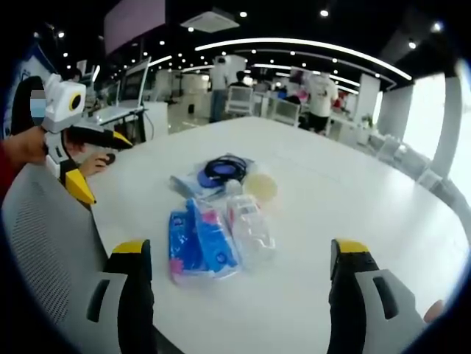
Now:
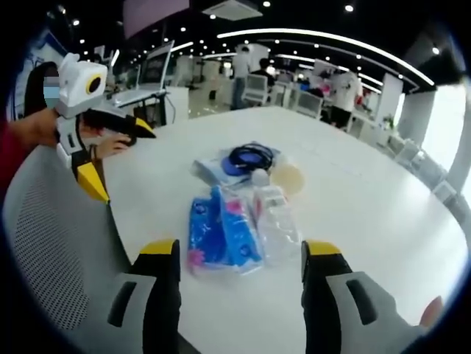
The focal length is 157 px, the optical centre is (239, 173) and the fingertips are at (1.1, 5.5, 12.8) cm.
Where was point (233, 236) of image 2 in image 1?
[209, 244]
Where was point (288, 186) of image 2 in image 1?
[261, 194]
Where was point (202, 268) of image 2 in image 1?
[181, 275]
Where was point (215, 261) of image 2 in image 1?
[193, 268]
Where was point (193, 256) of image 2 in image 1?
[173, 265]
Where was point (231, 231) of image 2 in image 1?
[207, 240]
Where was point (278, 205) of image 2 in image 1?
[250, 212]
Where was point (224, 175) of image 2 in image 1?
[200, 188]
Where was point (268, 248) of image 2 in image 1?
[243, 254]
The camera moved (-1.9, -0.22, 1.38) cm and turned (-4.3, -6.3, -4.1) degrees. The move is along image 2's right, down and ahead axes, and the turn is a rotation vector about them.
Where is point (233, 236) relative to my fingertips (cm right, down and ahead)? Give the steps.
In image 1: (209, 244)
Lens distortion: too large to triangulate
Depth ~ 20.4 cm
Right of the camera ~ -0.8 cm
Down from the camera ~ 8.7 cm
From the fingertips = (right, down, depth) - fingertips = (-0.8, 8.7, 20.4) - (1.1, 5.5, 12.8) = (-1.9, 3.2, 7.6) cm
Between the fingers? no
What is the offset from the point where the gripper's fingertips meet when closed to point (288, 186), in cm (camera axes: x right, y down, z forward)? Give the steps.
In image 1: (261, 194)
Lens distortion: too large to triangulate
Depth ~ 29.5 cm
Right of the camera ~ 9.6 cm
Down from the camera ~ 2.5 cm
From the fingertips = (right, down, depth) - fingertips = (9.6, 2.5, 29.5) - (1.1, 5.5, 12.8) = (8.5, -3.0, 16.7) cm
Between the fingers? no
